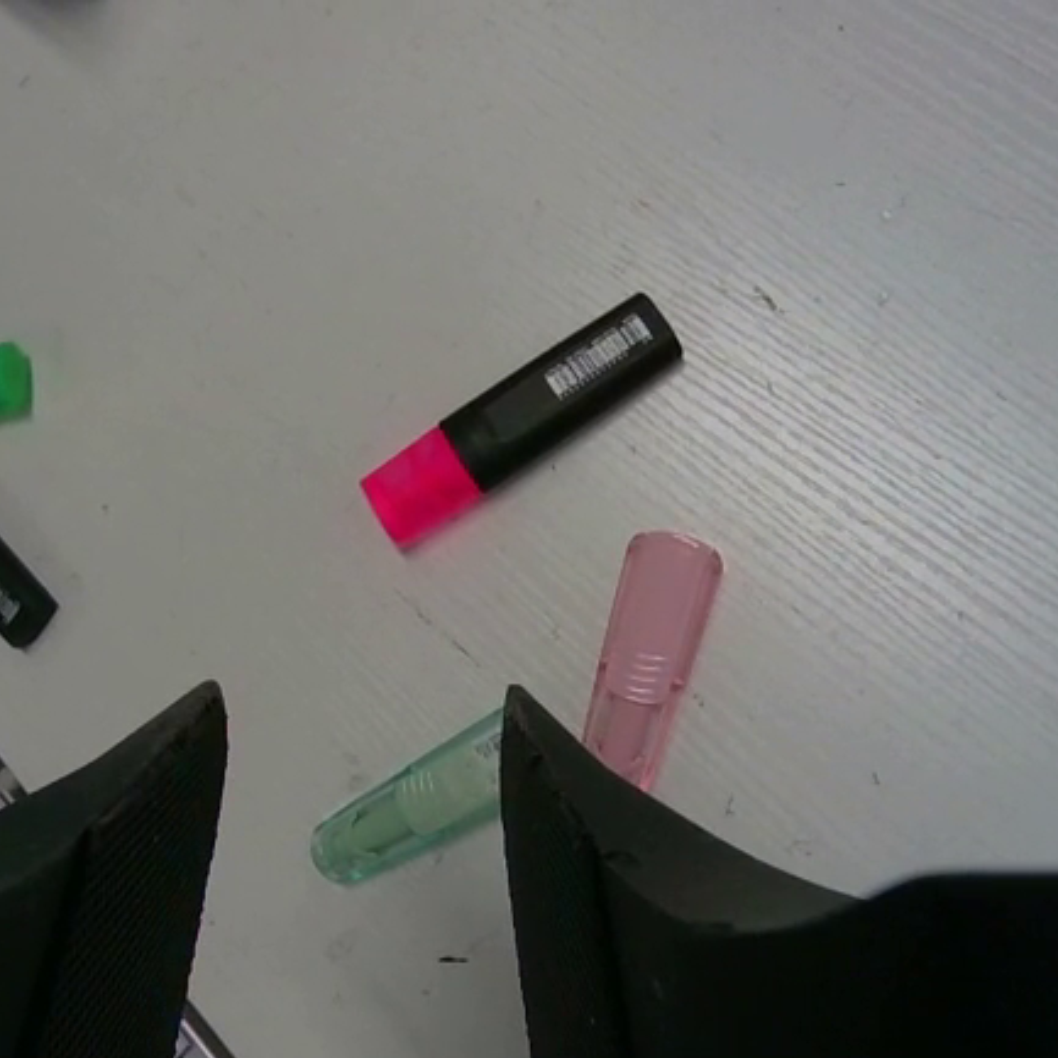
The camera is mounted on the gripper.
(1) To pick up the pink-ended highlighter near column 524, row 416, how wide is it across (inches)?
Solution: Approx. 1.0 in.
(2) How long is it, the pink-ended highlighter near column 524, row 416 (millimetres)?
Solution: Approx. 103 mm.
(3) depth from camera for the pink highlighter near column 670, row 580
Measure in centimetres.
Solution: Approx. 27.0 cm.
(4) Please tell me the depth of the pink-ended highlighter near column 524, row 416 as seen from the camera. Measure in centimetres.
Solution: Approx. 28.8 cm.
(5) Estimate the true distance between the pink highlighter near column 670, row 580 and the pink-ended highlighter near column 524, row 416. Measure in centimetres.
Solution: Approx. 6.6 cm.
